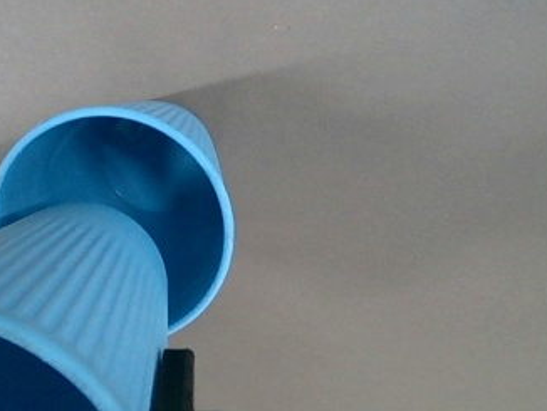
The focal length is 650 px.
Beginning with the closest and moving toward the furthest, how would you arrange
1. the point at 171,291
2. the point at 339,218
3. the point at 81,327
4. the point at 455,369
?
the point at 81,327 < the point at 171,291 < the point at 339,218 < the point at 455,369

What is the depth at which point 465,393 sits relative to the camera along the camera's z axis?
0.35m

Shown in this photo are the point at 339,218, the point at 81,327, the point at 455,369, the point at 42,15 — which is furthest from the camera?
the point at 455,369

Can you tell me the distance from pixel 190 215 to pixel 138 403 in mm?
188

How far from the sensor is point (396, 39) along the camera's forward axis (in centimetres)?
29.6

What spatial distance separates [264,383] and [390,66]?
0.17m

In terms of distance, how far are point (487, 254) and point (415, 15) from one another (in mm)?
120

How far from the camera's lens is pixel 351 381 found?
35.0 centimetres

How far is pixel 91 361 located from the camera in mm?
116

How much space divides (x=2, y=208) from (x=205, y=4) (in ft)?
0.44

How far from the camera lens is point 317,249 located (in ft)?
1.07

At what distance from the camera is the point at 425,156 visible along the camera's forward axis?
0.31m

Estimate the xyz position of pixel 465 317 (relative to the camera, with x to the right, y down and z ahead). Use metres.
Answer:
(0.094, 0.055, 0.339)

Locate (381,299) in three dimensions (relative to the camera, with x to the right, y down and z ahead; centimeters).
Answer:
(5.3, 4.6, 33.6)

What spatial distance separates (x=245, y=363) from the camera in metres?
0.35

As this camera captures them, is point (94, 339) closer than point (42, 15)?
Yes

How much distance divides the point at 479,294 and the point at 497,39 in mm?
124

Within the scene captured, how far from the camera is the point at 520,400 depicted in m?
0.35

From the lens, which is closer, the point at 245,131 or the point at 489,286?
the point at 245,131

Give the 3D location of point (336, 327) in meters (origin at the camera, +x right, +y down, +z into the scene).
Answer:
(0.031, 0.061, 0.341)

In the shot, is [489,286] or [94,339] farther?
[489,286]

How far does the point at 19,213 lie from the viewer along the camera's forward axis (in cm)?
22.4

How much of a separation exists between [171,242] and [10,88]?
0.11 metres
